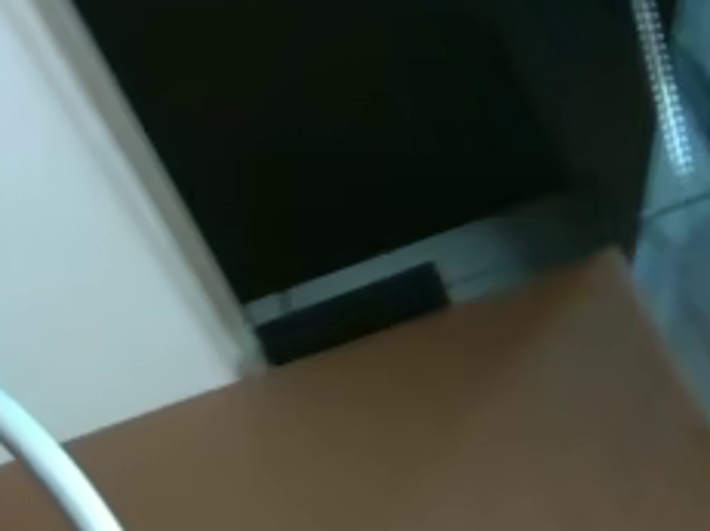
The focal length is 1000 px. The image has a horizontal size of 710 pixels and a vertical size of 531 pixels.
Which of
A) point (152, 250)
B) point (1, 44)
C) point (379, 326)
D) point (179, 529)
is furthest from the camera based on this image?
point (379, 326)

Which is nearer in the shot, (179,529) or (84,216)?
(84,216)

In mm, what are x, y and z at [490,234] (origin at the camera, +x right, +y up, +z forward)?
(140, 32, 1121)

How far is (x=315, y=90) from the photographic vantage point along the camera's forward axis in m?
0.842

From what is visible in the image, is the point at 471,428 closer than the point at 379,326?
Yes

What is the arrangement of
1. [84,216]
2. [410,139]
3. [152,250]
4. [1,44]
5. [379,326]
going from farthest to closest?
1. [379,326]
2. [410,139]
3. [152,250]
4. [84,216]
5. [1,44]

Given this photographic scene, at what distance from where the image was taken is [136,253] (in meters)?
0.830

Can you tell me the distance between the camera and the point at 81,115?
68.0cm

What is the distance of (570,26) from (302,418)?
1.495 feet

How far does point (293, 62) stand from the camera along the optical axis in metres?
0.805

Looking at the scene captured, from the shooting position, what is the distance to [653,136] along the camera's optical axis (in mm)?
1064

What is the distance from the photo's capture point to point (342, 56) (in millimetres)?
819

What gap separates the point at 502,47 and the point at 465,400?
0.348 meters

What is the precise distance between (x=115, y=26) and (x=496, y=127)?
404mm

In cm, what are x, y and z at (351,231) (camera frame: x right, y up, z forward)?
(-0.7, 3.4, 103.3)

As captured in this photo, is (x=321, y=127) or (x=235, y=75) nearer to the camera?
(x=235, y=75)

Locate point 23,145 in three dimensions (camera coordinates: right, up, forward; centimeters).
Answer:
(-23.4, 8.5, 68.2)

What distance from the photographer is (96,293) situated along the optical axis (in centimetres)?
85.6

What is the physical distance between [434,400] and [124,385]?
31.6cm

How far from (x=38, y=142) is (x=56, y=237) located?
0.114 meters

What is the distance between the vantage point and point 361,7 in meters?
0.781

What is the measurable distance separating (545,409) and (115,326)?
16.63 inches

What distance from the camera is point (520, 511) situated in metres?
0.956
